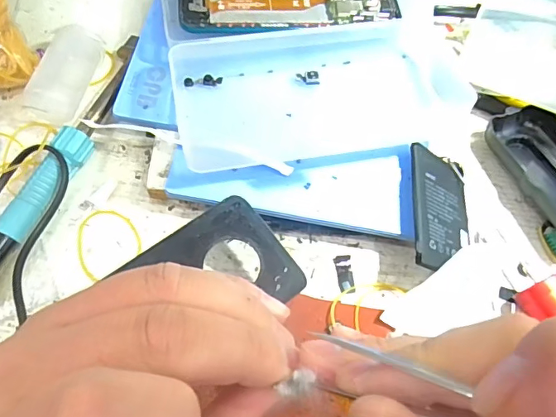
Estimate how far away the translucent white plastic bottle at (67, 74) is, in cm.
33.7
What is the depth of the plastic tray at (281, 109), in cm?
31.7
